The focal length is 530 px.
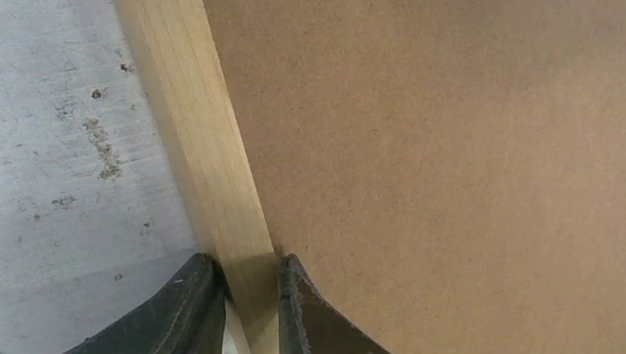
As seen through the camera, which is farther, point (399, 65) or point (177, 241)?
point (399, 65)

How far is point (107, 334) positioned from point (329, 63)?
9.7 centimetres

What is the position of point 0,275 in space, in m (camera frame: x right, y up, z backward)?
(-0.075, -0.023, -0.119)

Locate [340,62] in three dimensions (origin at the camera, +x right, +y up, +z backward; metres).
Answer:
(0.007, 0.032, -0.154)

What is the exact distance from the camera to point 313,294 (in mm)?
109

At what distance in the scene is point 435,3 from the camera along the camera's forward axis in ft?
0.548

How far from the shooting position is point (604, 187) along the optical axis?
0.243 metres

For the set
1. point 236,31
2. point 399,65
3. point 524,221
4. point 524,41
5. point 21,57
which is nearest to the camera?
point 21,57

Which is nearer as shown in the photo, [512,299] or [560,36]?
[560,36]

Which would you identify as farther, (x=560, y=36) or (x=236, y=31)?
(x=560, y=36)

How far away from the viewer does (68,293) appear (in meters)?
0.129

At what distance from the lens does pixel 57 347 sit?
0.130 m

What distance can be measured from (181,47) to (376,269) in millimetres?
99

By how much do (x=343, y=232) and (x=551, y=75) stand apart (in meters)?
0.102

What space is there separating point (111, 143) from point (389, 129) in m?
0.085

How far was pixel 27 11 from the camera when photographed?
11.1 cm

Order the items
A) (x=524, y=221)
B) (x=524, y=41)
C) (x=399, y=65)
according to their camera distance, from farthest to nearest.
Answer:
1. (x=524, y=221)
2. (x=524, y=41)
3. (x=399, y=65)

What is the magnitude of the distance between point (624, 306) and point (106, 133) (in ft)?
0.890

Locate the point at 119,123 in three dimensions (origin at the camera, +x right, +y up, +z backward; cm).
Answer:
(-4.7, 1.3, -12.7)

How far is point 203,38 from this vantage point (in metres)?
0.124

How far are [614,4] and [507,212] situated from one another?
0.290 feet

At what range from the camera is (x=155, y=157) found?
0.439 feet

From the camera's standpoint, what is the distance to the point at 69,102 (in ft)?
0.392
